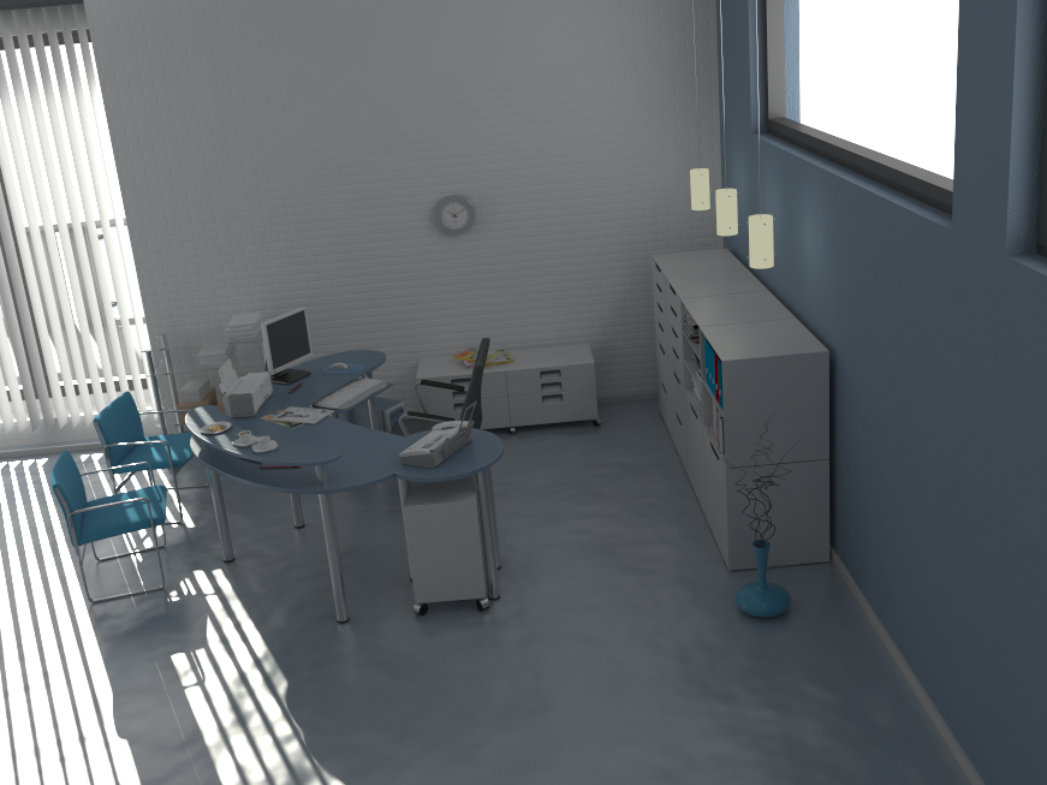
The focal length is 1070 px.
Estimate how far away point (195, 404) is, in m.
7.46
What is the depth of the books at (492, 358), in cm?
752.9
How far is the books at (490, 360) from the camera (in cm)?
751.5
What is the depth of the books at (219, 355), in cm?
746.7
